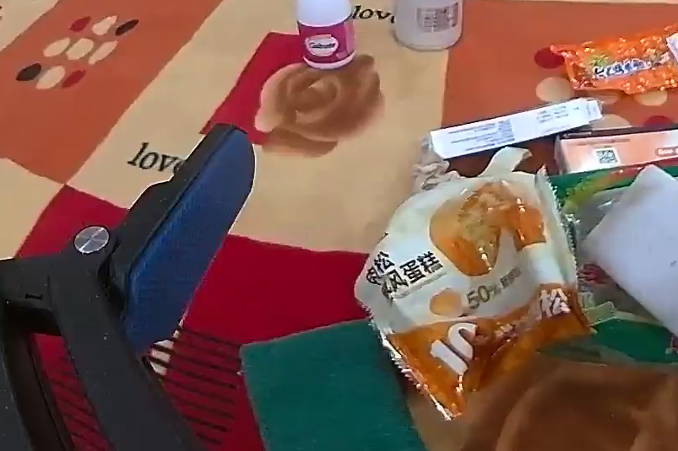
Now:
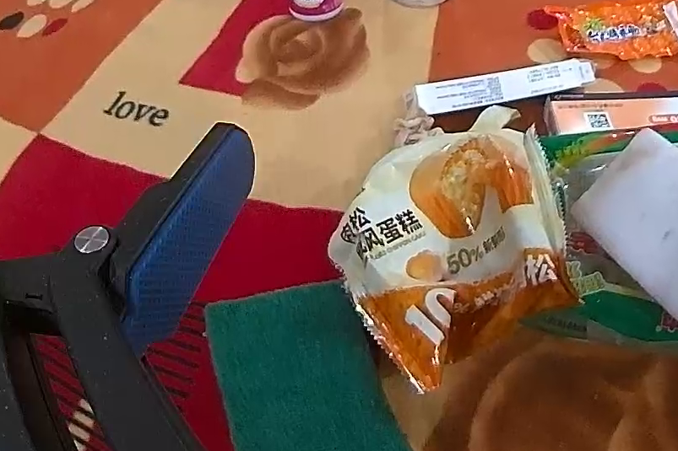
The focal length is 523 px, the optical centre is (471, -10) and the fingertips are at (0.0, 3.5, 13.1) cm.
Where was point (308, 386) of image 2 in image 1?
[340, 417]
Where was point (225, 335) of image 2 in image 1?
[261, 372]
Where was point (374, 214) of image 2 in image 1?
[397, 257]
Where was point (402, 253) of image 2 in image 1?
[425, 292]
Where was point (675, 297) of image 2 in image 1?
out of view
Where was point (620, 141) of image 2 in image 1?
[627, 176]
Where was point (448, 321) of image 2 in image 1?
[471, 353]
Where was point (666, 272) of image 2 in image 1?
[674, 298]
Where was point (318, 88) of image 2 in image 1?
[337, 135]
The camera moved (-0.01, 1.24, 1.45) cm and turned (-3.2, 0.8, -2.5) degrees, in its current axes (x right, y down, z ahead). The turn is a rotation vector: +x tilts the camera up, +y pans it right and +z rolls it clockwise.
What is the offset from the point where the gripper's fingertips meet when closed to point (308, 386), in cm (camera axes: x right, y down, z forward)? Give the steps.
In image 1: (340, 417)
Lens distortion: too large to triangulate
Depth by eye ≈ 15.3 cm
Right of the camera ≈ -6.4 cm
Down from the camera ≈ 15.5 cm
From the fingertips = (right, down, depth) - fingertips = (-6.4, 15.5, 15.3) - (0.0, 3.5, 13.1) = (-6.4, 12.0, 2.2) cm
Between the fingers? no
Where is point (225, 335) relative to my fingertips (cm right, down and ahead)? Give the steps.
In image 1: (261, 372)
Lens distortion: large, but it mostly cancels out here
Corrected for the turn = (261, 372) rotated by (3.2, -0.8, 2.5) degrees = (245, 322)
Shift in x = 245 - 225 = 20 px
Pixels from centre = 245 - 471 = -226 px
Depth = (focal length * move right - pixels from centre * move ahead) / shift = (523 * (-0.01) - (-226) * 1.45) / 20 = (-5.23 - (-327.7)) / 20 = 322.47 / 20 = 16.1 cm
Right of the camera ≈ -10.0 cm
Down from the camera ≈ 14.1 cm
From the fingertips = (right, down, depth) - fingertips = (-10.0, 14.1, 16.1) - (0.0, 3.5, 13.1) = (-10.0, 10.6, 3.0) cm
Between the fingers? no
